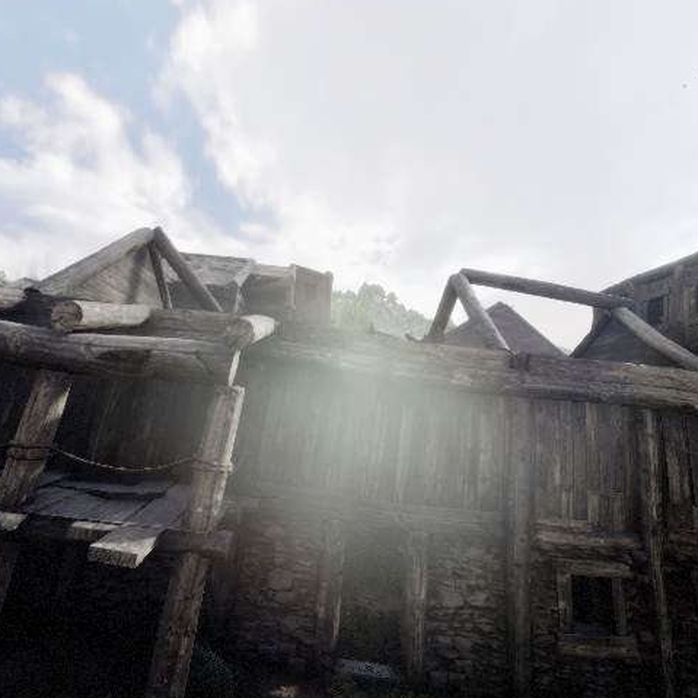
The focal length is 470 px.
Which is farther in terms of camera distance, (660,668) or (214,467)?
(660,668)

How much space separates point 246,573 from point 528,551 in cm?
474

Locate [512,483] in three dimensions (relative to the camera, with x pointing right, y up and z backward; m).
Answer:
(2.85, -2.34, -8.19)

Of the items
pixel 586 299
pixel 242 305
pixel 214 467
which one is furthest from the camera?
pixel 242 305

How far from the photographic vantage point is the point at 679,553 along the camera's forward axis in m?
8.21

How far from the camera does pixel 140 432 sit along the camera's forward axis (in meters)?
8.09

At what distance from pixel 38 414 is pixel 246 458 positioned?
3.18 metres

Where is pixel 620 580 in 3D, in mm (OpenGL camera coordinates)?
(4638, -3959, -8055)

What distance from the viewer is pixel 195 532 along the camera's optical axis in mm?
5691

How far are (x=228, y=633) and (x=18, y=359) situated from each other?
5228 mm

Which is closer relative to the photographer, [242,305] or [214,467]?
[214,467]

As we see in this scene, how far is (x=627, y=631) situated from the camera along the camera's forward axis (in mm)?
7894

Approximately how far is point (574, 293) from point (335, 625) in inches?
431

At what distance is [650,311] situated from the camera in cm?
1592

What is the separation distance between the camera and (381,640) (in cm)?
903

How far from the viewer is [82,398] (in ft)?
26.8

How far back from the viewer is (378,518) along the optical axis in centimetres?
802

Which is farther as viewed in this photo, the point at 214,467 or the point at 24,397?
the point at 24,397

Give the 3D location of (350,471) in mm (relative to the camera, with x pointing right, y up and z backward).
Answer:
(25, -2116, -8154)

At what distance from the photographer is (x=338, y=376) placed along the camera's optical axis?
850 centimetres

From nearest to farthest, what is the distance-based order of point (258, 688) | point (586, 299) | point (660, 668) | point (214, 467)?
point (214, 467) → point (258, 688) → point (660, 668) → point (586, 299)

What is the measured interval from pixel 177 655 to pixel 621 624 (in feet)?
23.1

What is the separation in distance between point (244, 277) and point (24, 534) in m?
18.5
